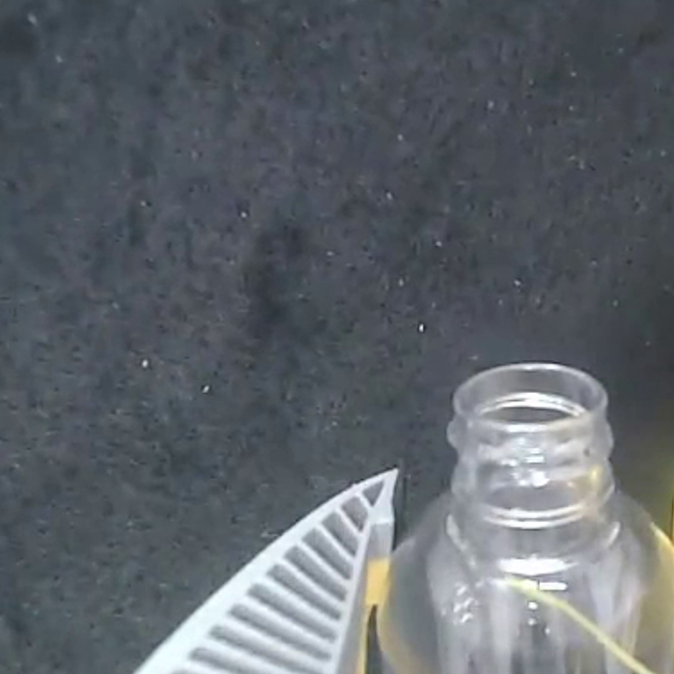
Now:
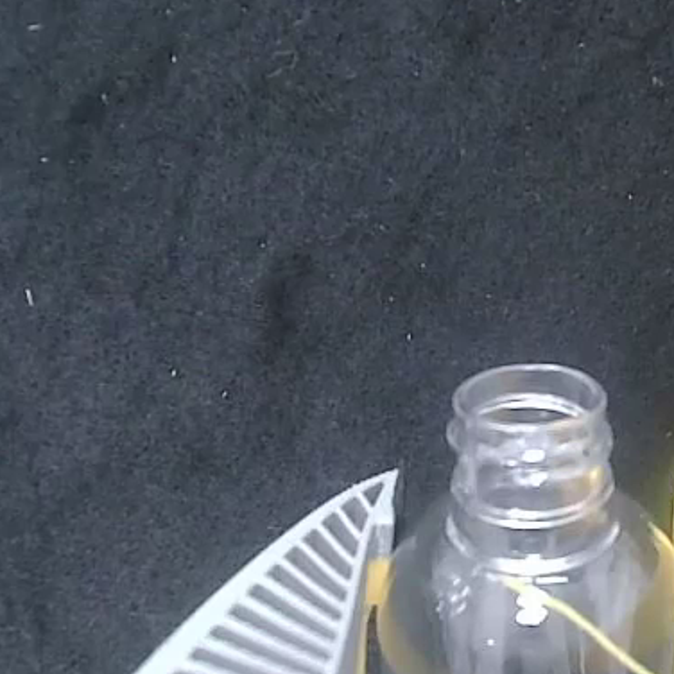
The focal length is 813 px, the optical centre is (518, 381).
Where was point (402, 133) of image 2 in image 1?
[414, 77]
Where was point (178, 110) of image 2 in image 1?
[129, 38]
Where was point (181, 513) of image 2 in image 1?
[165, 516]
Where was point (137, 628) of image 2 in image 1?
[123, 630]
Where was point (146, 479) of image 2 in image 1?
[121, 479]
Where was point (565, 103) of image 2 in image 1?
[622, 42]
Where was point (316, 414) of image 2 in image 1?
[314, 414]
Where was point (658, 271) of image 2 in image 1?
out of view
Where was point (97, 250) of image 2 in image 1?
[42, 215]
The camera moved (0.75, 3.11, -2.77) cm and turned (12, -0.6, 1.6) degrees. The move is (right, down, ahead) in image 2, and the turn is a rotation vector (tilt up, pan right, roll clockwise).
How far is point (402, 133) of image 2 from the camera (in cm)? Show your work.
Same point in image 1: (414, 77)
Lens distortion: small
Without the rotation = (414, 77) rotated by (-12, 0.6, -1.6) degrees = (422, 262)
Disparity in y = 262 − 133 = 129 px
Pixels from centre = 262 − 381 = -119 px
Depth = (focal length × move down − pixels from centre × move ahead) ÷ disparity = (813 × 3.11 − (-119) × (-2.77)) ÷ 129 = (2528.43 − 329.63) ÷ 129 = 2198.8 ÷ 129 = 17.0 cm
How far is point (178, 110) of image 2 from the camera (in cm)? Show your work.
Same point in image 1: (129, 38)
Lens distortion: small
Without the rotation = (129, 38) rotated by (-12, 0.6, -1.6) degrees = (156, 236)
Disparity in y = 236 − 110 = 126 px
Pixels from centre = 236 − 381 = -145 px
Depth = (focal length × move down − pixels from centre × move ahead) ÷ disparity = (813 × 3.11 − (-145) × (-2.77)) ÷ 126 = (2528.43 − 401.65) ÷ 126 = 2126.78 ÷ 126 = 16.9 cm
